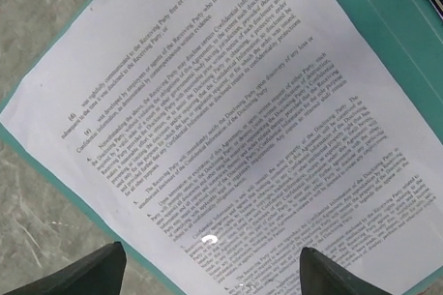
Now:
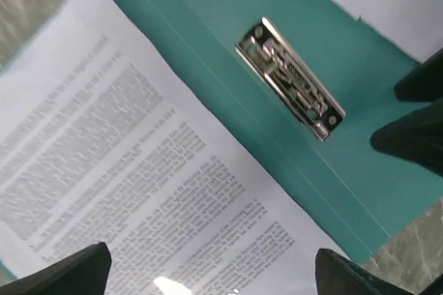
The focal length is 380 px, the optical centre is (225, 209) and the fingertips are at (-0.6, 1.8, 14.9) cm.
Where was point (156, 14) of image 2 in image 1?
out of view
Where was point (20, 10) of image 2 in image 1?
out of view
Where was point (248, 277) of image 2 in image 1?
[377, 237]
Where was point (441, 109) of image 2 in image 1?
out of view
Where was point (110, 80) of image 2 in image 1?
out of view
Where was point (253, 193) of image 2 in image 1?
[395, 142]
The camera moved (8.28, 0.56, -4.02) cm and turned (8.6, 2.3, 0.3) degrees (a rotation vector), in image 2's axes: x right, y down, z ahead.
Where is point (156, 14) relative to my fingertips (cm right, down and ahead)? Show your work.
Same point in image 1: out of view, so can't triangulate
Depth ≈ 28.0 cm
Right of the camera ≈ -5.1 cm
Down from the camera ≈ -14.6 cm
Offset = (right, down, depth) − fingertips = (-5.1, -14.6, 28.0) − (-0.6, 1.8, 14.9) = (-4.5, -16.4, 13.1) cm
Between the fingers? no
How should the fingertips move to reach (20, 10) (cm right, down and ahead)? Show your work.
Same point in image 1: out of view, so can't triangulate
Depth ≈ 27.6 cm
Right of the camera ≈ -15.1 cm
Down from the camera ≈ -14.7 cm
Offset = (right, down, depth) − fingertips = (-15.1, -14.7, 27.6) − (-0.6, 1.8, 14.9) = (-14.5, -16.5, 12.7) cm
Between the fingers? no
